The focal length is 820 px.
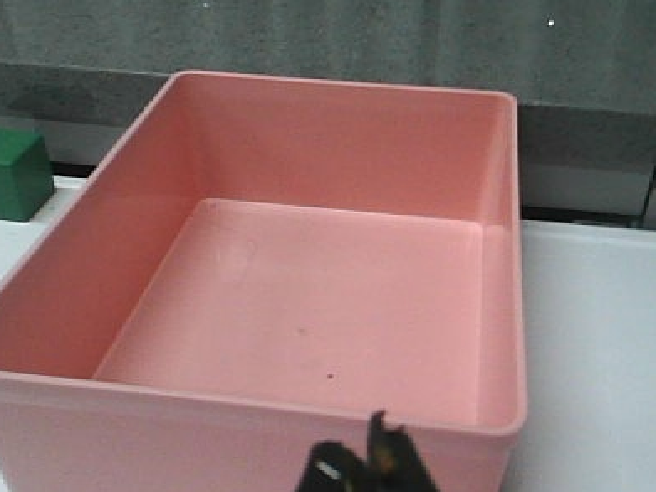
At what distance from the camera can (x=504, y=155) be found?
1.740 ft

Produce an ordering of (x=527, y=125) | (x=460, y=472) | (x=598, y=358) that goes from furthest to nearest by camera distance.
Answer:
(x=527, y=125)
(x=598, y=358)
(x=460, y=472)

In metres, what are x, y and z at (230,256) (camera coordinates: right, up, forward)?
(-0.067, -0.007, 0.574)

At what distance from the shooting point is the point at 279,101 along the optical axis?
584 mm

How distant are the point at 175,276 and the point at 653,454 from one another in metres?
0.31

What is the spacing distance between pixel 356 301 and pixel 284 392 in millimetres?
93

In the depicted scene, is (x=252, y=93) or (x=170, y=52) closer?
(x=252, y=93)

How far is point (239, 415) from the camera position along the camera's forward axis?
325mm

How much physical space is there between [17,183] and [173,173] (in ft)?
0.38

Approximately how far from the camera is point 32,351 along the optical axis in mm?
409

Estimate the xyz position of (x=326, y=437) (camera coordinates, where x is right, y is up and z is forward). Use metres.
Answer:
(-0.001, -0.076, 0.324)

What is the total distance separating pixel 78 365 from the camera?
0.46 metres

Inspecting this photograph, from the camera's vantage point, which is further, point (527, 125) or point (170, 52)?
point (170, 52)

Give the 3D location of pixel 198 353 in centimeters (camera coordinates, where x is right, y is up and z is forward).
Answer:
(-7.7, -6.4, 49.1)

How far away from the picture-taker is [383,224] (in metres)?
0.61

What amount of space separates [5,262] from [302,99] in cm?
23.2

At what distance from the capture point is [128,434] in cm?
34.4

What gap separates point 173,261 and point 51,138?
167 millimetres

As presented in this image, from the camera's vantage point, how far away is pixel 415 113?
57.3 cm

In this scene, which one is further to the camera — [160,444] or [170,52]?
[170,52]

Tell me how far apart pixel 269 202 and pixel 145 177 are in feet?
0.41

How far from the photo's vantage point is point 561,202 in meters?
0.62

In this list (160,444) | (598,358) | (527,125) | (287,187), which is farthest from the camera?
(287,187)
